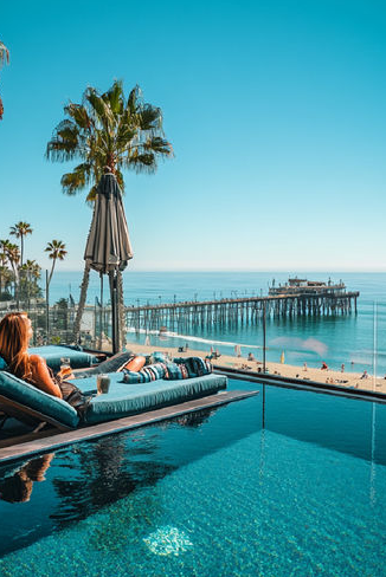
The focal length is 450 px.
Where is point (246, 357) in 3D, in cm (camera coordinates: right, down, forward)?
(131, 169, 1098)

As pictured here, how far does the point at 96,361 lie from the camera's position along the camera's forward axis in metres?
7.82

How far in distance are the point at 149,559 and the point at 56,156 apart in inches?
513

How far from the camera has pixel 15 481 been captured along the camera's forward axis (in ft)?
11.4

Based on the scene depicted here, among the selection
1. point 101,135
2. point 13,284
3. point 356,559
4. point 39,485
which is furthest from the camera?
point 101,135

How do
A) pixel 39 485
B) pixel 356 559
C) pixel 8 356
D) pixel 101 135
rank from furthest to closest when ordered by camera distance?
pixel 101 135 > pixel 8 356 > pixel 39 485 > pixel 356 559

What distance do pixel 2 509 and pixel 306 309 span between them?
59.7 meters

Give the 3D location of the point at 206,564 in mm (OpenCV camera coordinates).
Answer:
(77, 1559, 2539)

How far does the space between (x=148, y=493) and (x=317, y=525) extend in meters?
1.24

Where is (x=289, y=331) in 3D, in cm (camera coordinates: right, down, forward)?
(1044, 468, 4879)

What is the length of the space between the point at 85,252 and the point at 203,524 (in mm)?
5495

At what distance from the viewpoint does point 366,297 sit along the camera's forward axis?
2935 inches

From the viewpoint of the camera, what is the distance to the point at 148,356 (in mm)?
6055

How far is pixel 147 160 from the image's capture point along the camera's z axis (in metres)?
13.3

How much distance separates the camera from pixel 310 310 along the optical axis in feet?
203

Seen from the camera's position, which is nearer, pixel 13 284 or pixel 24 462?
pixel 24 462

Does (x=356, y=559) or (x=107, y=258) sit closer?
(x=356, y=559)

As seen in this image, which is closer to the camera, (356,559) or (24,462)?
(356,559)

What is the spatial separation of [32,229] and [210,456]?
43668 mm

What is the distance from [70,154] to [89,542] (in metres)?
12.8

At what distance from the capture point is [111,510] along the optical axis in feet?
10.3

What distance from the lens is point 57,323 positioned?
10.7m

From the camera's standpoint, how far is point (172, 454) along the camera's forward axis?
4161 millimetres
